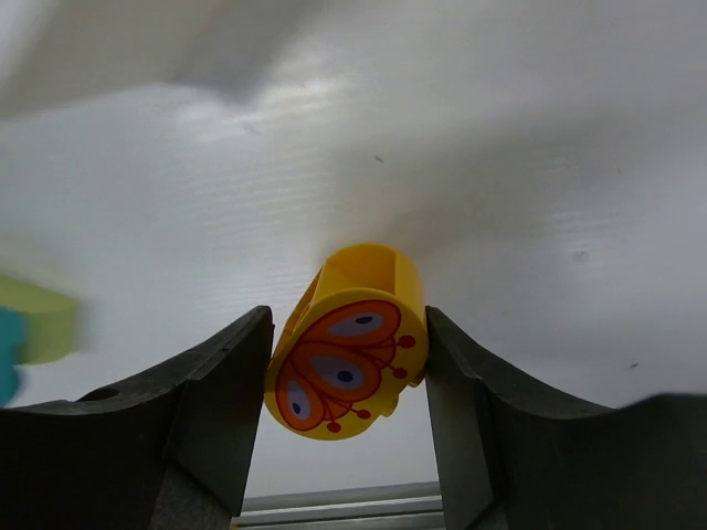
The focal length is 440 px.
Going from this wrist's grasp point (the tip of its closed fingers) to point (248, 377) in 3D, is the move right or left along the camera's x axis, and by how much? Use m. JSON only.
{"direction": "left", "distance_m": 0.025}

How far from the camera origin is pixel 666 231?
0.543ft

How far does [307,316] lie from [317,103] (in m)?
0.08

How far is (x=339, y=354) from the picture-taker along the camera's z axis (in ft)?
0.41

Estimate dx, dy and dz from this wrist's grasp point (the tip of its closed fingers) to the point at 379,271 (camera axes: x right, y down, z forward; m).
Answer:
(0.012, -0.016, 0.007)

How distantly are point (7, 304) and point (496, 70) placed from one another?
0.23 m

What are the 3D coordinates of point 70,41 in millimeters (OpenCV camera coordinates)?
(-107, -81, 157)

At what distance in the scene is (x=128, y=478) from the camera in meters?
0.06

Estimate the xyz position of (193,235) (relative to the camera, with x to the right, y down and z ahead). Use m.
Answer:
(-0.072, -0.011, 0.183)

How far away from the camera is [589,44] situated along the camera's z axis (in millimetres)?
143

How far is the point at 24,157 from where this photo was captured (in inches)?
6.92

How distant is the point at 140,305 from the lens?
19.9cm

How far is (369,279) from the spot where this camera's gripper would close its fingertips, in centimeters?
1.5

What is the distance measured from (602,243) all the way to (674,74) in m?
0.06

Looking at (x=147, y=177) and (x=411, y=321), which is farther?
(x=147, y=177)

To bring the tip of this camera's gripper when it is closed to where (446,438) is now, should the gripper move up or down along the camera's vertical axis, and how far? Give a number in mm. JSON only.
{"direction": "down", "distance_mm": 24}

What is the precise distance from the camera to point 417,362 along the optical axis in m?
0.13

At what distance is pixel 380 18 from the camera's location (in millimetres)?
145

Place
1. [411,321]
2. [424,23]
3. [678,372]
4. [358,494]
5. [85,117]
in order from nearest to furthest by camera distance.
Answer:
1. [411,321]
2. [424,23]
3. [85,117]
4. [678,372]
5. [358,494]

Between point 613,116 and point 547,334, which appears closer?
point 613,116

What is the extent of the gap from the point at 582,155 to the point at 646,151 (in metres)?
0.02

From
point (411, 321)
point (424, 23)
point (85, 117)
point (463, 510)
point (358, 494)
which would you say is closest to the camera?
point (463, 510)

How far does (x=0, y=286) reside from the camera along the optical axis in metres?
0.20

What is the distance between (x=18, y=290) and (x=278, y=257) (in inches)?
4.98

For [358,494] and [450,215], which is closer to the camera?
[450,215]

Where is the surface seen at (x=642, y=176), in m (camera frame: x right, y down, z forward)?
(0.103, -0.032, 0.158)

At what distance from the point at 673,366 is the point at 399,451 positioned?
0.13 meters
